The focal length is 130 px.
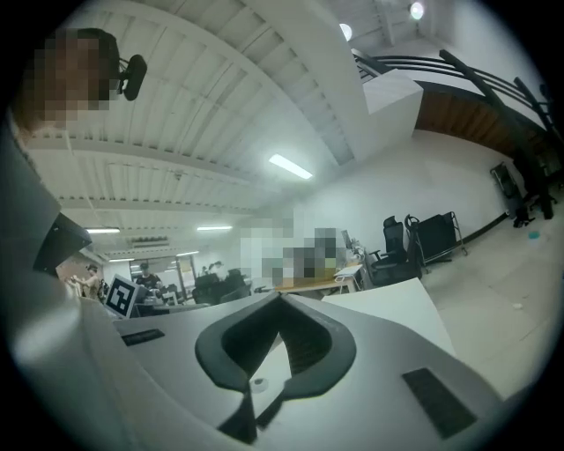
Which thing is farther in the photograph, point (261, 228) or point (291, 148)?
point (261, 228)

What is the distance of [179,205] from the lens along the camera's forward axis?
3079mm

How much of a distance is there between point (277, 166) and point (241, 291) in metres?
2.873

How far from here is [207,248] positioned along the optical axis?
16.724 ft

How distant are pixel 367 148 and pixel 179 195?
469.5 centimetres

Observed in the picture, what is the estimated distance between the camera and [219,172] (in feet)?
7.875

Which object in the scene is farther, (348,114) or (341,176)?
(341,176)

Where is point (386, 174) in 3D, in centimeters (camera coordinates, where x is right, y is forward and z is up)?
(267.9, 271.9, 131.7)

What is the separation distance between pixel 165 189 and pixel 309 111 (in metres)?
3.330

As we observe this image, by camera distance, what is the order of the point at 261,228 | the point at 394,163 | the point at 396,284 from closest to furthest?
the point at 396,284 → the point at 394,163 → the point at 261,228

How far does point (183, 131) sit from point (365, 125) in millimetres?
3028

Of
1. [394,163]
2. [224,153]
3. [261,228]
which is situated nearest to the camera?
[224,153]

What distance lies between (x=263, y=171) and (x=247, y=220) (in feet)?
8.345

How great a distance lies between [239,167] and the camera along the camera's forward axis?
8.903ft

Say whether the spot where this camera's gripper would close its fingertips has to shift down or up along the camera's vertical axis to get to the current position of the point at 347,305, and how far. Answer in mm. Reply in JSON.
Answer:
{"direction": "down", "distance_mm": 413}

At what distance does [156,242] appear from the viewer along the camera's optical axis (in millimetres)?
4286

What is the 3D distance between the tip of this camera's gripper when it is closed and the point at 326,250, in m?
1.755

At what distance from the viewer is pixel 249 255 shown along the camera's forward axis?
4.993 m

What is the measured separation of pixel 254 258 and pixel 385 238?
4.196 meters

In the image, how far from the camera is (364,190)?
3.048 meters

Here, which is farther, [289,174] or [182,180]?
[289,174]

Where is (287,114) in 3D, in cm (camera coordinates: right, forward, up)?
(11.8, 178.8, 182.2)

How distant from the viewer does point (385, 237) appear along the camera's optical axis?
2471 mm

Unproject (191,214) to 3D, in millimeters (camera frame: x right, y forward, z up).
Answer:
(-2828, 3780, 394)

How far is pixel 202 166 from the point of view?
2114 millimetres

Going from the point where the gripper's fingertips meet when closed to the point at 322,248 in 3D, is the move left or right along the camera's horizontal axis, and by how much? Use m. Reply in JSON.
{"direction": "right", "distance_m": 0.562}

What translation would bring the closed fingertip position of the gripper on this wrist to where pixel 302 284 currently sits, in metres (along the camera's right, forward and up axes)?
(0.289, 1.494, -0.675)
